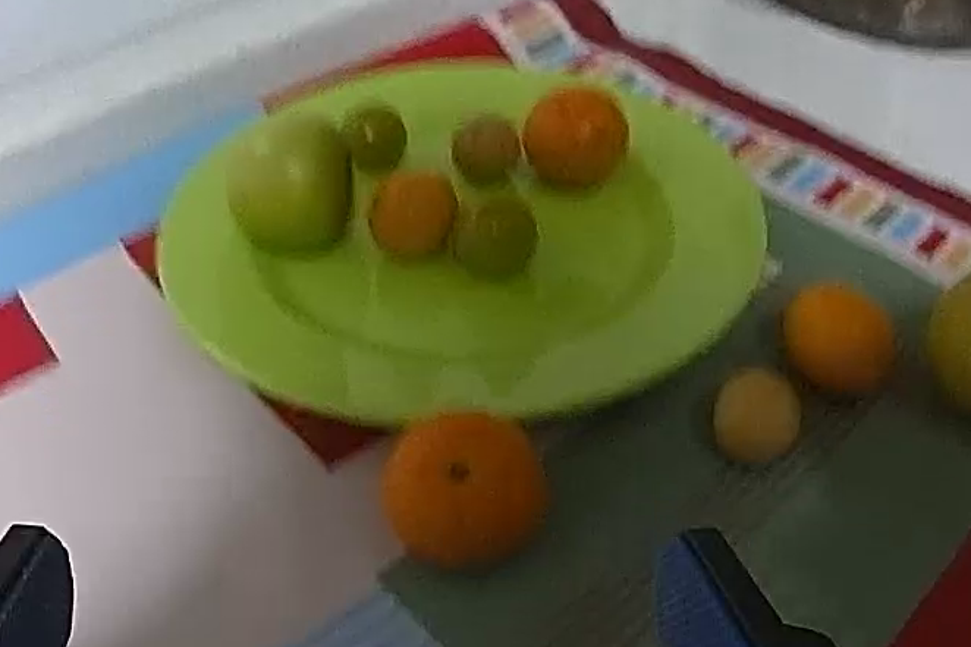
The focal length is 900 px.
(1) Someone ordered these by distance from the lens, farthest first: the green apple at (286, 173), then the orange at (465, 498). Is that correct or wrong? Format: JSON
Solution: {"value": "correct"}
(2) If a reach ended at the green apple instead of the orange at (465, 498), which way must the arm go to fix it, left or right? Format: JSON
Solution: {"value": "right"}
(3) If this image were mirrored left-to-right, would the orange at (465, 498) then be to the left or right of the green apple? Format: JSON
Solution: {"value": "left"}
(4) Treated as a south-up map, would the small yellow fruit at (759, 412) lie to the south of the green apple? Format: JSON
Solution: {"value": "no"}
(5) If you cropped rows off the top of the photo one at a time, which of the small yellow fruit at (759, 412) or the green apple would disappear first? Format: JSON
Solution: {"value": "the green apple"}
